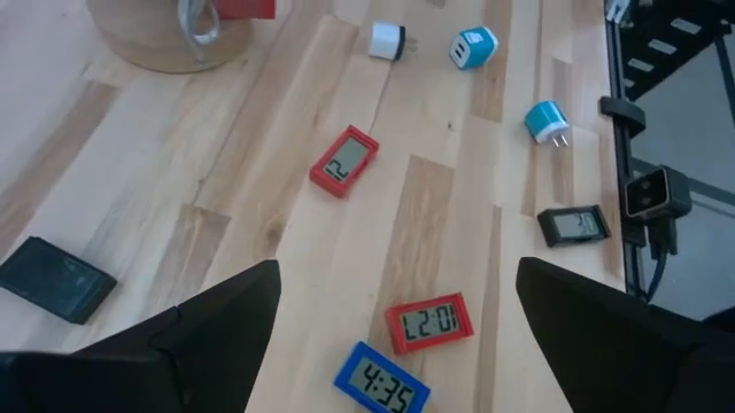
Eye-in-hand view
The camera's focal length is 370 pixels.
### Which of the blue clock located at (381, 382) or pixel (342, 165) is the shorter distance from the camera?
[A] the blue clock located at (381, 382) [B] pixel (342, 165)
[A]

### How far away from the viewer does pixel (488, 359) sit?
[A] 12 inches [B] 46 inches [C] 23 inches
[A]

### what is distance of pixel (117, 218) to the camera
[A] 41 inches [B] 21 inches [C] 77 inches [D] 11 inches
[D]

